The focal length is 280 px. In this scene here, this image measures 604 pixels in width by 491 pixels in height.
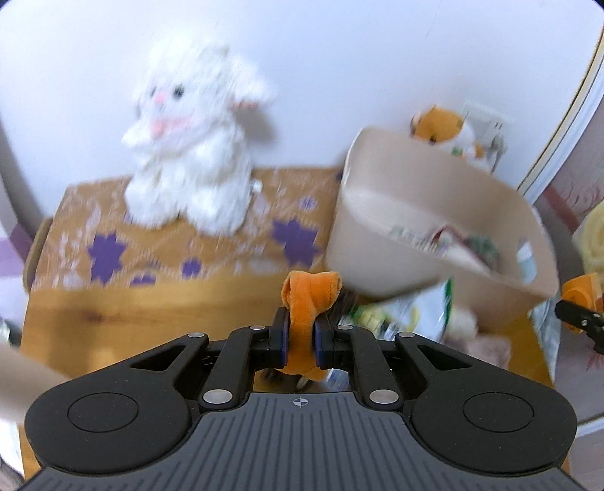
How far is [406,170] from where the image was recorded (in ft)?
1.28

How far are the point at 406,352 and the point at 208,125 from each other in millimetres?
261

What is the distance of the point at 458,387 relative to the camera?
0.06m

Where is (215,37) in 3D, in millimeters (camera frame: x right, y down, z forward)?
(-107, -262, 262)

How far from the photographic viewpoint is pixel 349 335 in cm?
9.8

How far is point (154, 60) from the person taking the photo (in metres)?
0.21

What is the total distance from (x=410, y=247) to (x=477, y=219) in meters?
0.28

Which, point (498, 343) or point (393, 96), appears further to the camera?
point (393, 96)

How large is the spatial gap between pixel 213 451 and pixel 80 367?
297 mm

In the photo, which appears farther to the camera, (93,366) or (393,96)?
(393,96)

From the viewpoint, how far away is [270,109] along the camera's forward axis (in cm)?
37.1

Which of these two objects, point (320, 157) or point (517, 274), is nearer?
point (517, 274)

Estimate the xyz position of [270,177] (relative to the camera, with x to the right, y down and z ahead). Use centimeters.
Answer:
(-5.0, -11.6, 43.7)

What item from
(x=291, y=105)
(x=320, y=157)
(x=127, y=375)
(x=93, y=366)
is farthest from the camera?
(x=320, y=157)

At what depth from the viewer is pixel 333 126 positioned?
1.370 feet

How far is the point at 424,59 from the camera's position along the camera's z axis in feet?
1.08

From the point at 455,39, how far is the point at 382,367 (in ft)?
1.56

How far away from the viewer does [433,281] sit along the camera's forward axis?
0.26m

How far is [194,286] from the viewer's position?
305mm

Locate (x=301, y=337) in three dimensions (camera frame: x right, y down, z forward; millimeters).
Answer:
(0, 37, 115)

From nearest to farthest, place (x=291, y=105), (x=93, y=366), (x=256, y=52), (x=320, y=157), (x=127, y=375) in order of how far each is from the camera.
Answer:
(x=127, y=375) → (x=93, y=366) → (x=256, y=52) → (x=291, y=105) → (x=320, y=157)

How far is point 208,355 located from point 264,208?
32.1 cm

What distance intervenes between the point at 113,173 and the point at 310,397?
1.557 ft
